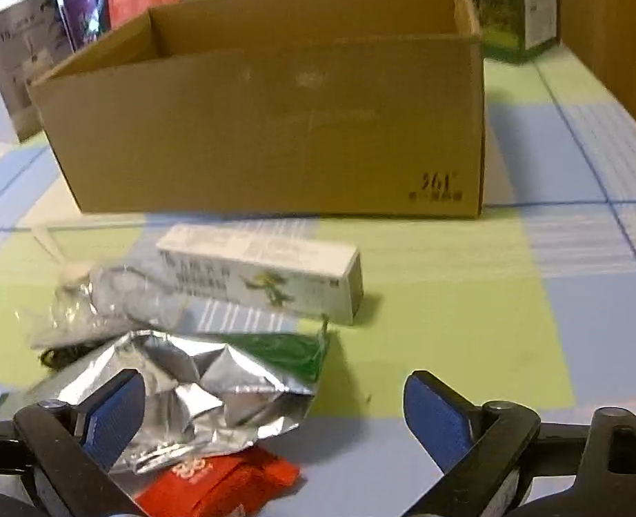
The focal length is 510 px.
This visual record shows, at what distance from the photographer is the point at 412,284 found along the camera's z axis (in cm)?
31.1

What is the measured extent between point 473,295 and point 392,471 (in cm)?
12.3

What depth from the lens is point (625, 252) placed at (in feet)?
0.991

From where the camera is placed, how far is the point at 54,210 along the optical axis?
0.435 metres

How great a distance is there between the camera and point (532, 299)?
286 mm

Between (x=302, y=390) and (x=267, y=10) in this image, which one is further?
(x=267, y=10)

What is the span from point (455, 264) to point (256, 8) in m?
0.332

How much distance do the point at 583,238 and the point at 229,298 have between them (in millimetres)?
239

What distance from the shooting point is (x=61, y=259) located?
37.7 centimetres

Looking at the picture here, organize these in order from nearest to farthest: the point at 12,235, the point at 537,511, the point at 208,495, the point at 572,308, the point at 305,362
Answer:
the point at 537,511 → the point at 208,495 → the point at 305,362 → the point at 572,308 → the point at 12,235

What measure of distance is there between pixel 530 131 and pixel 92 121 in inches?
14.65

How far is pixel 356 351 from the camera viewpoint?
0.275 meters

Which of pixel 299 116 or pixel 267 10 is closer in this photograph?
pixel 299 116

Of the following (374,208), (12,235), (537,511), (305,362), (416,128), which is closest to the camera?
(537,511)

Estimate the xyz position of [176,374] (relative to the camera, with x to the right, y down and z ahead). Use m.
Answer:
(-0.064, 0.053, 0.226)

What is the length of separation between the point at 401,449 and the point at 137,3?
1.995 ft

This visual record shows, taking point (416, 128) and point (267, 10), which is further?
point (267, 10)

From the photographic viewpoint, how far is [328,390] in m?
0.257

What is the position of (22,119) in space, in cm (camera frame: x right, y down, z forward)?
(-37.6, -17.9, 56.8)

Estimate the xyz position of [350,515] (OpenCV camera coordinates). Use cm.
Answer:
(1.5, 10.9, 20.0)

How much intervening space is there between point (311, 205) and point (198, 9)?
276mm

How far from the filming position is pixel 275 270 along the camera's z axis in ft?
0.931

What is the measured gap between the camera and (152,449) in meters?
0.214
